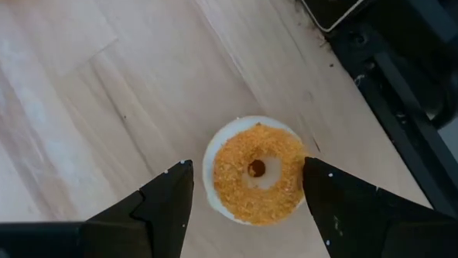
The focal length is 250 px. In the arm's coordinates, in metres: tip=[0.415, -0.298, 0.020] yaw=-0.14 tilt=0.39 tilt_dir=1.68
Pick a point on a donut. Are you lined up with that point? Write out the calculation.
Donut: pixel (259, 161)
Where the gripper would land: (245, 164)
Offset right in the image ≈ 0.006 m
Offset up in the image ≈ 0.002 m
Image right, in the arm's axes = (cos(yaw), sin(yaw)) = (cos(-0.14), sin(-0.14)) = (0.990, -0.140)
Image up, in the arm's axes = (-sin(yaw), cos(yaw)) = (0.140, 0.990)
Move = offset right × image right + offset up × image up = 0.006 × (0.990, -0.140) + 0.002 × (0.140, 0.990) = (0.006, 0.001) m
Goal = tip + move = (0.415, -0.298) + (0.006, 0.001) = (0.421, -0.297) m
Length of the move = √(0.006² + 0.001²) = 0.006 m
Lined up (within 0.02 m)? 0.006 < 0.02, so yes
